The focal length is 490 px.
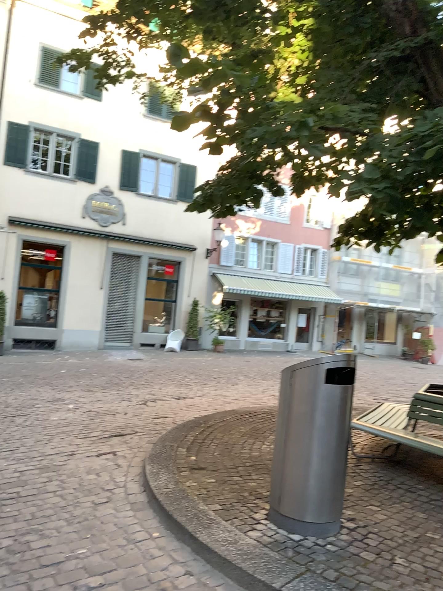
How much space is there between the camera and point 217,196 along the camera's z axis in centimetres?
443

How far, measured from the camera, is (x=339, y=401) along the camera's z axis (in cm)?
316

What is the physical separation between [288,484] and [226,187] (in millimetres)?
2553

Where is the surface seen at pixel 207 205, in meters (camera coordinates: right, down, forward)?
(-0.12, -0.75, 4.41)

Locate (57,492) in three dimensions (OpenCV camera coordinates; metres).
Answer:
(-1.28, 1.59, 3.85)

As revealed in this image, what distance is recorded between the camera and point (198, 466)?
14.2 feet

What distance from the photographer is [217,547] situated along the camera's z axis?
292cm

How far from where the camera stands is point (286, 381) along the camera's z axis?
3.31 m

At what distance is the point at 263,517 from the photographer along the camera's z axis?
3.29m

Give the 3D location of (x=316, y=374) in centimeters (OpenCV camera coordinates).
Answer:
(63, 56, 326)

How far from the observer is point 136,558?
2916 mm

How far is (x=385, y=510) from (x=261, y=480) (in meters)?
0.99

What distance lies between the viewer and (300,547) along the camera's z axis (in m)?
2.92

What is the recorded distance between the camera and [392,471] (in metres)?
4.47
